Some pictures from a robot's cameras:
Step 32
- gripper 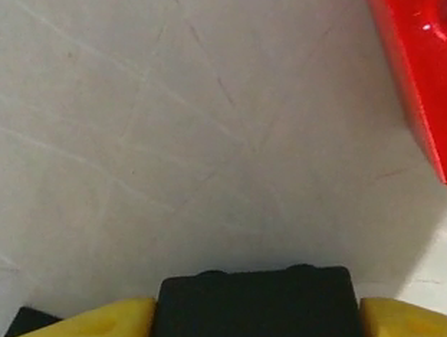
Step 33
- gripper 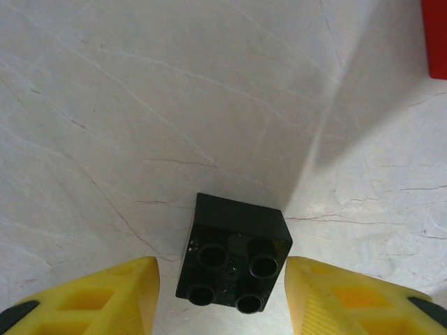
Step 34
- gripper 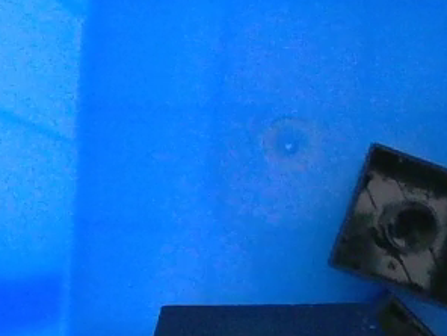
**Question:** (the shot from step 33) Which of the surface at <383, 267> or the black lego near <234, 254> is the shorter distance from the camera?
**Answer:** the black lego near <234, 254>

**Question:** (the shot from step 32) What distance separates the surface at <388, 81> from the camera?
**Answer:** 86 millimeters

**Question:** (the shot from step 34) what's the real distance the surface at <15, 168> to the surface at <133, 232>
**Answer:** 39 millimeters

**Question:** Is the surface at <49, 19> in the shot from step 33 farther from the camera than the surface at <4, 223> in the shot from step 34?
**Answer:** no

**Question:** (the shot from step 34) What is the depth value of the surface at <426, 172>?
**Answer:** 139 millimeters

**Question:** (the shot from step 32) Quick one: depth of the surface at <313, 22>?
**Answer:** 82 millimeters

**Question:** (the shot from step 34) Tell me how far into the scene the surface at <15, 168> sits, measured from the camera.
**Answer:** 147 millimeters

